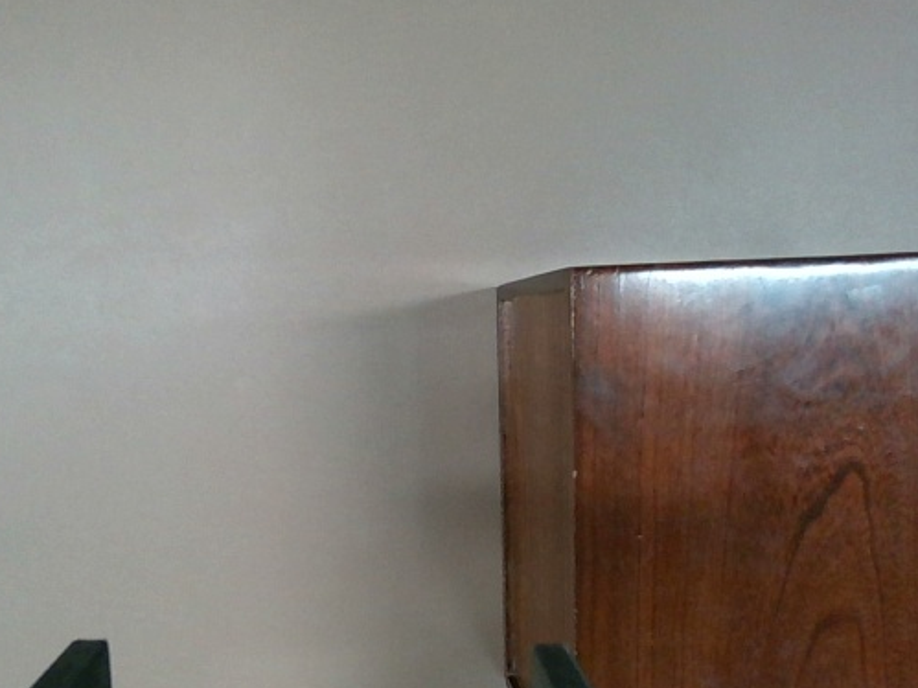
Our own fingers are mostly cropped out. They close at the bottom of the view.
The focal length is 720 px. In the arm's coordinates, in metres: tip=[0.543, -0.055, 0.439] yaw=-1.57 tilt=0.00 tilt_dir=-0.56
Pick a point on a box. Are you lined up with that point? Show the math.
Box: at (762, 516)
Spot straight below the gripper: (352, 441)
Offset right in the picture ≈ 0.237 m
Offset up in the picture ≈ -0.019 m
Picture right, in the arm's axes = (cos(yaw), sin(yaw)) = (cos(-1.57), sin(-1.57)) = (0.001, -1.000)
Picture up, in the arm's axes = (-sin(yaw), cos(yaw)) = (1.000, 0.001)
Move = offset right × picture right + offset up × picture up = 0.237 × (0.001, -1.000) + (-0.019) × (1.000, 0.001) = (-0.019, -0.237) m
Goal = tip + move = (0.543, -0.055) + (-0.019, -0.237) = (0.524, -0.292) m
Length of the move = √((-0.019)² + (-0.237)²) = 0.238 m
Lined up (within 0.02 m)? 0.238 ≥ 0.02, so no
